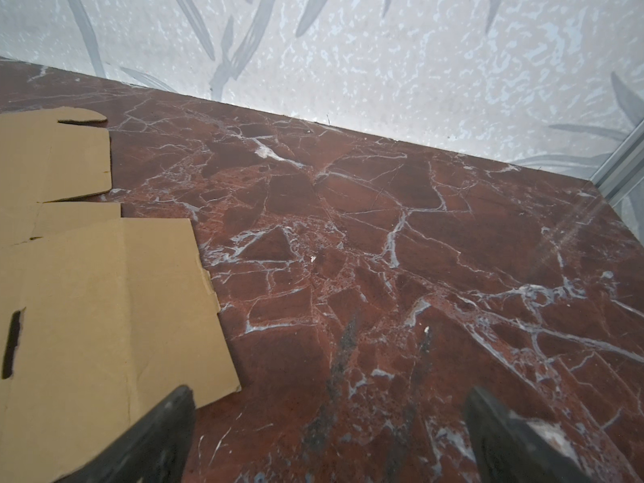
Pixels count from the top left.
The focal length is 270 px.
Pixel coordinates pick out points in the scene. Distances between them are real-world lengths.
what is distance between point column 504, row 256 and point column 56, row 217
No need to be exact. Write numbers in words.
sixteen inches

am i right that point column 450, row 279 is further from camera than point column 522, row 454
yep

Of the two, point column 56, row 217 and point column 293, row 310, which one is farther back?
point column 56, row 217

From where this photo was taken, how far away is point column 43, row 153? No need to be exact. Write numbers in words.
eleven inches

Is point column 409, row 376 located more distant from the camera compared to point column 504, row 256?
nope

